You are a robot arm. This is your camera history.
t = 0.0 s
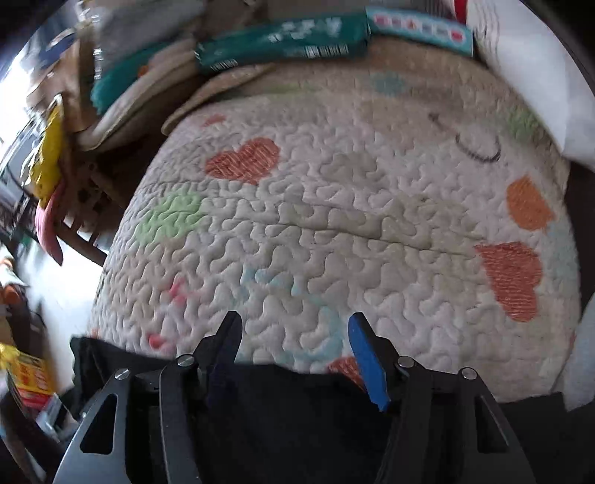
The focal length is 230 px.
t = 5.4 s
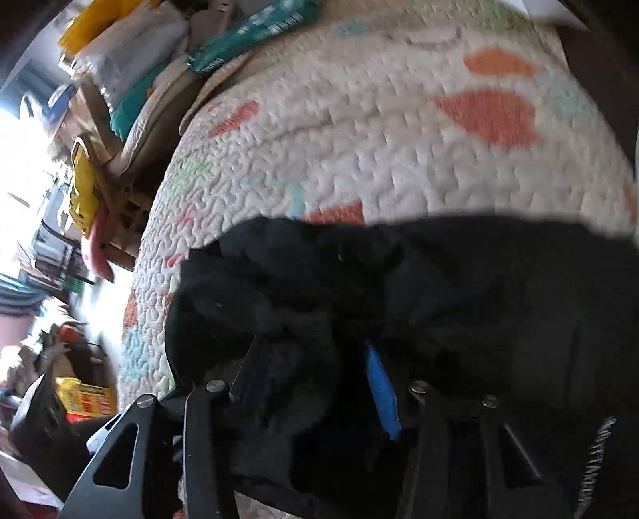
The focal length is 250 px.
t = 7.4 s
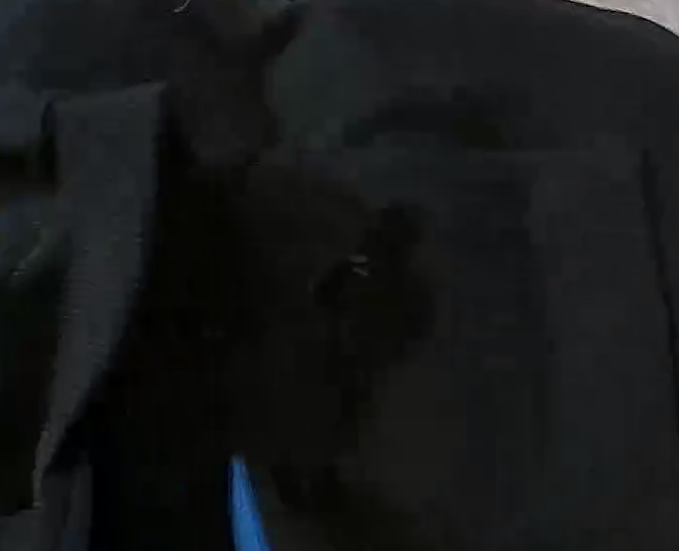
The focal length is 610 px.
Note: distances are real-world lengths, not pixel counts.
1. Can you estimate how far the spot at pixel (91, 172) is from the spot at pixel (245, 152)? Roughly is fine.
Roughly 4 cm.
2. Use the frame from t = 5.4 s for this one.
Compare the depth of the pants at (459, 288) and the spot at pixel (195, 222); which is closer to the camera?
The pants at (459, 288).
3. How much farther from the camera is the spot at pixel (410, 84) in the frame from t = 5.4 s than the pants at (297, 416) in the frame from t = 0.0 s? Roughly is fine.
4 cm.
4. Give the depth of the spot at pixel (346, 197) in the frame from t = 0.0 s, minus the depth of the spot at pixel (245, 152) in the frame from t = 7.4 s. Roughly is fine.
5 cm.
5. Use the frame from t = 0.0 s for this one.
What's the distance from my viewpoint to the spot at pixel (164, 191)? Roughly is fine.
Roughly 24 cm.
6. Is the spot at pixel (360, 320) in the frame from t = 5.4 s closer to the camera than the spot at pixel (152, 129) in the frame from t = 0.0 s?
Yep.
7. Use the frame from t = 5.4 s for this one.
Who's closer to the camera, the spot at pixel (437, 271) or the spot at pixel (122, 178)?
The spot at pixel (437, 271).
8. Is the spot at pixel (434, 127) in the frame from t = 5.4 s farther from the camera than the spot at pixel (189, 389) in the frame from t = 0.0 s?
Yep.
